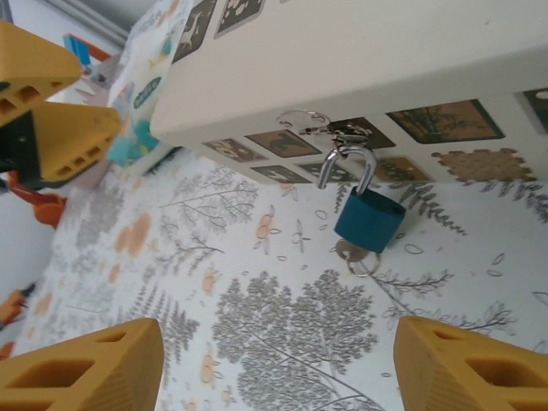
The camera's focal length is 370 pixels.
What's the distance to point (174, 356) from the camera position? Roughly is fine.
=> 27 cm
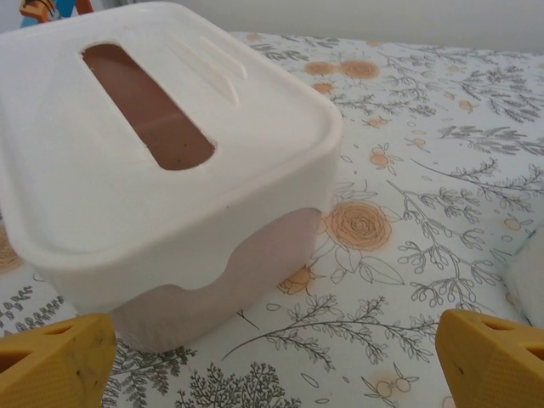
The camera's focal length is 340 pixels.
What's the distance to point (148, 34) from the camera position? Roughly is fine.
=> 19 cm
